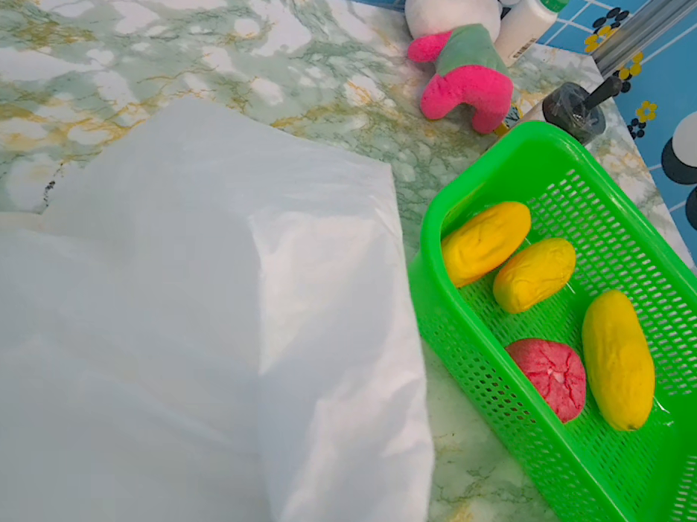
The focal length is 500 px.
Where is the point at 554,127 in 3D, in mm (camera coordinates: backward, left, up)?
(-493, -196, 122)

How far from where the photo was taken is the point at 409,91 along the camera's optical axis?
566mm

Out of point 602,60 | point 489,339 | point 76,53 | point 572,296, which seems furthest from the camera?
point 602,60

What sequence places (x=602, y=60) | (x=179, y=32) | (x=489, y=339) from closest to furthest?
(x=489, y=339), (x=179, y=32), (x=602, y=60)

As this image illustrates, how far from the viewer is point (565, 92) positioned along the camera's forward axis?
0.507 metres

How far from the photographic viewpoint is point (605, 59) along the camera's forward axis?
2.715 feet

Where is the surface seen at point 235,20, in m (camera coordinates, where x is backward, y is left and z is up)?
(-0.481, 0.114, 0.227)

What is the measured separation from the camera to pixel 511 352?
1.414 feet

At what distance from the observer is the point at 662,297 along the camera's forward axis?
523mm

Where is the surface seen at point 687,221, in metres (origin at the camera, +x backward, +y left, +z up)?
(-0.770, -0.492, 0.056)

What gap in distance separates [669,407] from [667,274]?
14.1cm

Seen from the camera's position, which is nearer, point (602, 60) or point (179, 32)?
point (179, 32)

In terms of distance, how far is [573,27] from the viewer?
0.775 metres

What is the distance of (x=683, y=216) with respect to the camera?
30.50 inches

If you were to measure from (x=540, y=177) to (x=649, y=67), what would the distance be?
438 millimetres

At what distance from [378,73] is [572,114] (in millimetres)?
201

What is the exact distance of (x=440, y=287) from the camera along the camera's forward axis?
0.362 metres

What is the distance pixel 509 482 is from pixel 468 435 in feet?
0.161

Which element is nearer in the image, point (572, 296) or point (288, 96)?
point (288, 96)

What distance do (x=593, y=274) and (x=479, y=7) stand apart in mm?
301

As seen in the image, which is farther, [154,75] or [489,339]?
[154,75]

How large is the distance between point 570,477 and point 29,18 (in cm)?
53.6

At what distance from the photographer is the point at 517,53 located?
0.652 m
